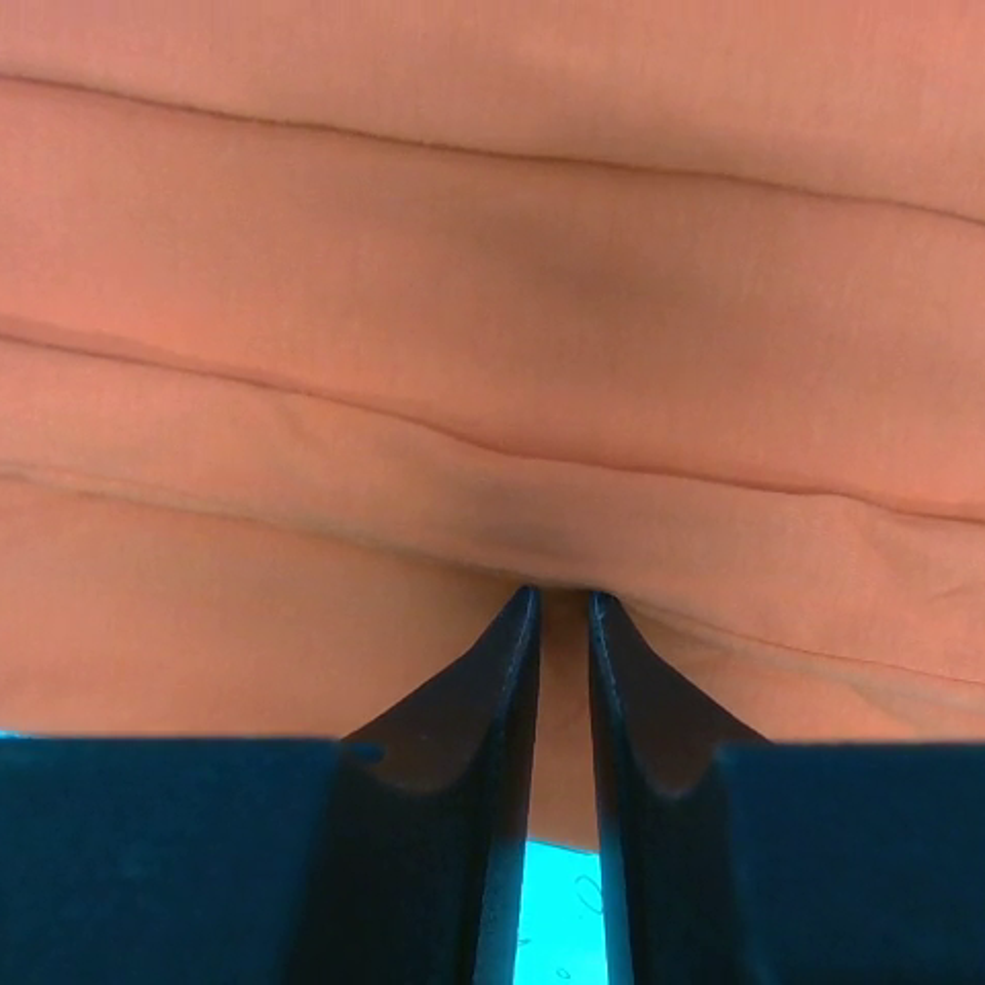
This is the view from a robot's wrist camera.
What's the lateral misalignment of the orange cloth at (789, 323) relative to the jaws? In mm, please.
That's 38mm to the right.

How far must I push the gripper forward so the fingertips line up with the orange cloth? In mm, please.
28mm in the pointing direction.

